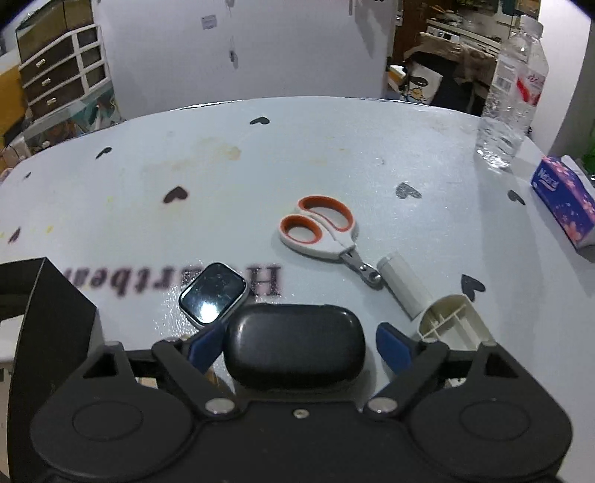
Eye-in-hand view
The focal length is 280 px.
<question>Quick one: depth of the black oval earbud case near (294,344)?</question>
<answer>Approx. 4.8 in.</answer>
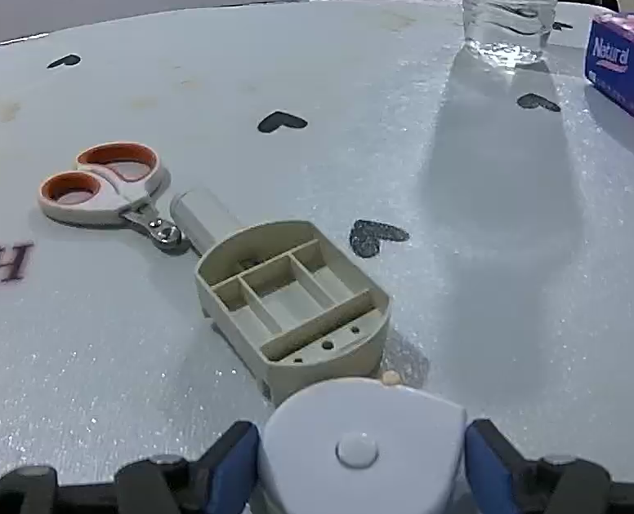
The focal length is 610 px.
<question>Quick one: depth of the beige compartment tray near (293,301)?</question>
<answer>Approx. 7.9 in.</answer>
